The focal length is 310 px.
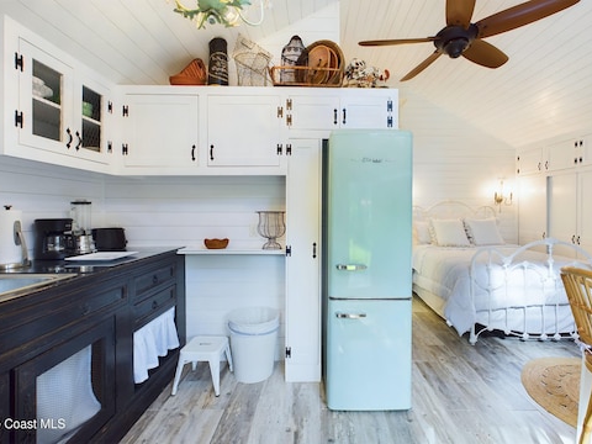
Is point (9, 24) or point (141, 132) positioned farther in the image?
point (141, 132)

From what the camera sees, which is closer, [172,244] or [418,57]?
[172,244]

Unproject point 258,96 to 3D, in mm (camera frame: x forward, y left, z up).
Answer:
(2369, 268, 941)

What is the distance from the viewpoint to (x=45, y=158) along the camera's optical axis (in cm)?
178

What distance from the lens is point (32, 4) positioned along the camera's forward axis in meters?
1.64

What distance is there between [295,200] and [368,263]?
28.5 inches

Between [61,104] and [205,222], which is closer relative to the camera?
[61,104]

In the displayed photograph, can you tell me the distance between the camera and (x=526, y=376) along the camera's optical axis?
7.66 feet

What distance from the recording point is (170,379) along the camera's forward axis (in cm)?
247

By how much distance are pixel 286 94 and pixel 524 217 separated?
4629mm

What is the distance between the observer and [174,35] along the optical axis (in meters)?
2.35

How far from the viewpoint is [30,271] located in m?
1.71

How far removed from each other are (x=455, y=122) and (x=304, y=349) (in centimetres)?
452

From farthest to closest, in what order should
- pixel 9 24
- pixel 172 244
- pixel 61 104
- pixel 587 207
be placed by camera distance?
pixel 587 207 → pixel 172 244 → pixel 61 104 → pixel 9 24

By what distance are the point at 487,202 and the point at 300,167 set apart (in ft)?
13.8

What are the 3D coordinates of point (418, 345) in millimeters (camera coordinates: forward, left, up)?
(2980, -1219, -1216)

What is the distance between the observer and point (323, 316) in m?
2.43

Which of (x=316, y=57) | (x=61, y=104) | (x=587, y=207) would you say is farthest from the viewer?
(x=587, y=207)

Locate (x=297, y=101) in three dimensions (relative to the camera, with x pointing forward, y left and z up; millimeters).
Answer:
(2352, -27, 906)

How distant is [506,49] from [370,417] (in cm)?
376

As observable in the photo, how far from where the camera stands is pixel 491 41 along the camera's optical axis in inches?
124

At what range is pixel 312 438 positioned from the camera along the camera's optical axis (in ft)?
5.92

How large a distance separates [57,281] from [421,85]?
5016 mm
